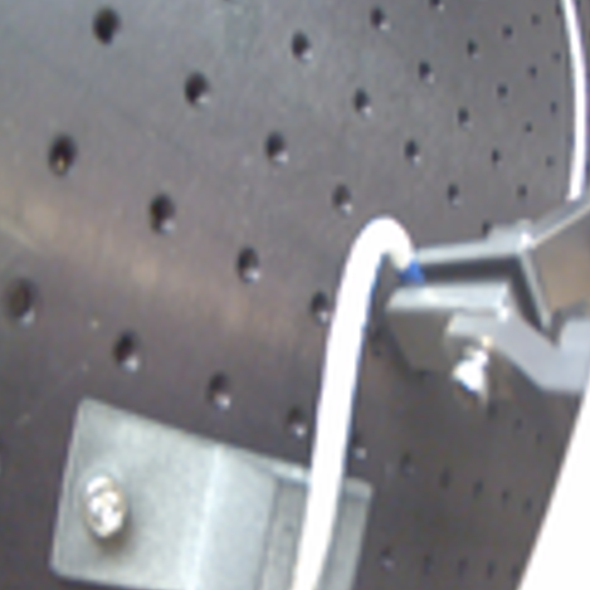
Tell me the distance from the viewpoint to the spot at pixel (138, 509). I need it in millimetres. Roughly 105 millimetres.
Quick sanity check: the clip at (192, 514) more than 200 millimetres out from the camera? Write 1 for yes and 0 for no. 0
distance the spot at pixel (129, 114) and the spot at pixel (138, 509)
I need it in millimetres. Roughly 66 millimetres in a straight line.
